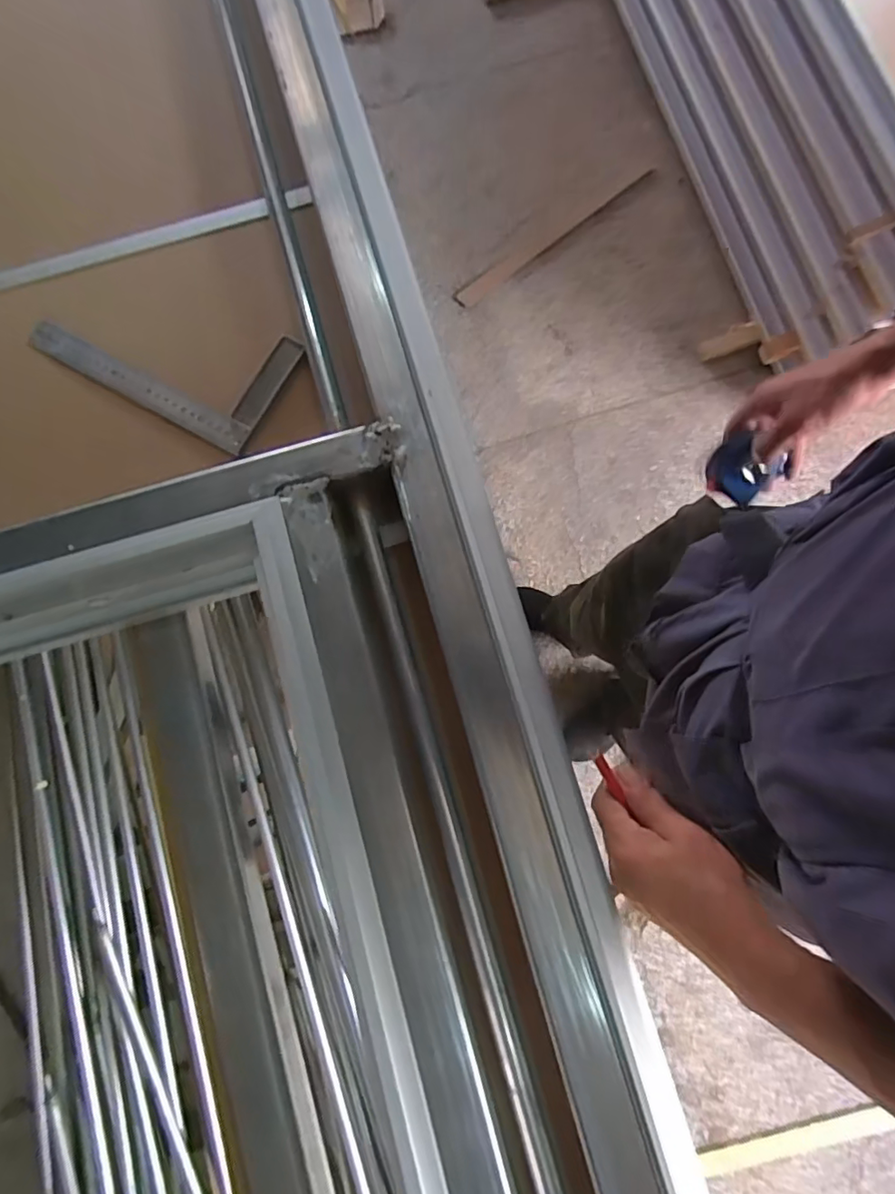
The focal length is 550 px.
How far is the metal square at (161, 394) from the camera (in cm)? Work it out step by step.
Endpoints: (35, 326), (251, 439)
Actual size ≈ 22.9 cm
Size in pixels = √((251 - 35)² + (439 - 326)²) = 244 px
Distance from the camera = focal length × actual size / size in pixels = 550 × 22.9 / 244 = 51.6 cm
